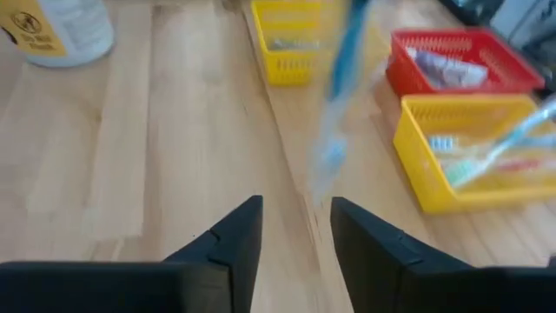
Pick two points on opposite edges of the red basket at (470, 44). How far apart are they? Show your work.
Physical size ≈ 15.8 cm
Edge pixels: (391, 63), (521, 59)
Size in pixels = √((521 - 391)² + (63 - 59)²) = 130 px
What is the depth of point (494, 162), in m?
0.270
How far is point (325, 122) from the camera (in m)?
0.327
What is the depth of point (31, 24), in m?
0.284
